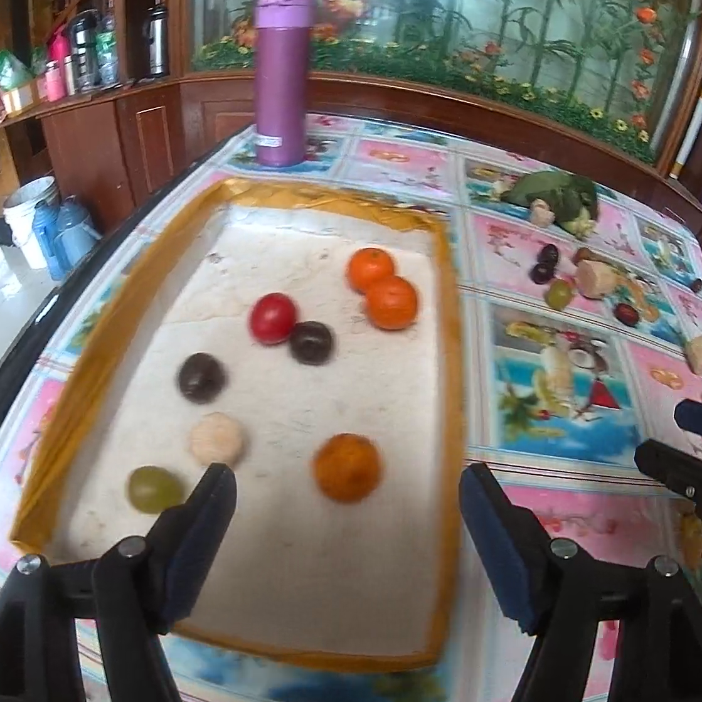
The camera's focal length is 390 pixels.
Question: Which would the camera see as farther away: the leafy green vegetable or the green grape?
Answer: the leafy green vegetable

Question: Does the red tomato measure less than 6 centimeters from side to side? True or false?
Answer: true

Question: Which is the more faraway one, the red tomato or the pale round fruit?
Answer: the red tomato

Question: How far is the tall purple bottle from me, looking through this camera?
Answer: 32.6 centimeters

